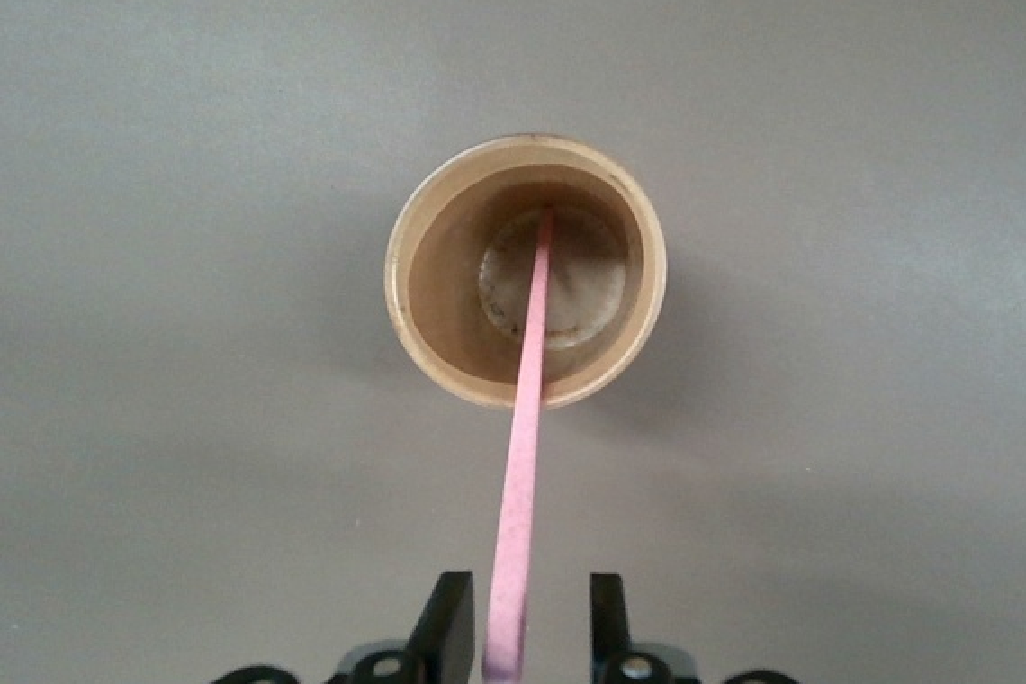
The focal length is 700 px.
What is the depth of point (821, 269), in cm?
32.4
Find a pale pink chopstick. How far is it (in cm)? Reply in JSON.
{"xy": [513, 539], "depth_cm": 15.0}
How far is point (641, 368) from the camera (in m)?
0.331
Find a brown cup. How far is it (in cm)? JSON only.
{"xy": [458, 267], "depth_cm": 27.5}
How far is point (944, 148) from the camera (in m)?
0.317
